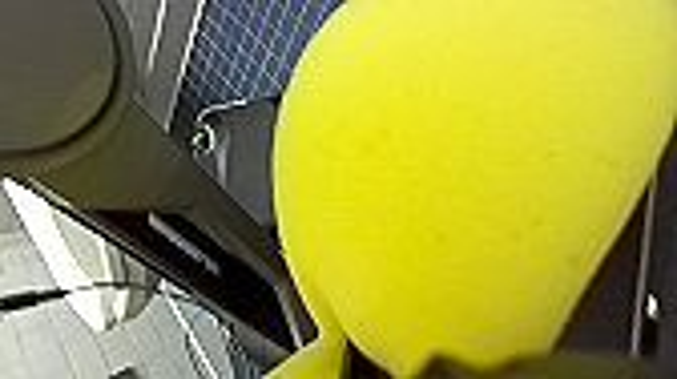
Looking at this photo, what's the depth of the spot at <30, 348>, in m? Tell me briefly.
That's 1.060 m.
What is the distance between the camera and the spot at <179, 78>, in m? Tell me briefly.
1.137 m from the camera.
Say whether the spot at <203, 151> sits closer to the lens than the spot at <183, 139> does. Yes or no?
Yes.
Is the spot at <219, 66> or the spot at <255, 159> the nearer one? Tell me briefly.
The closer one is the spot at <255, 159>.
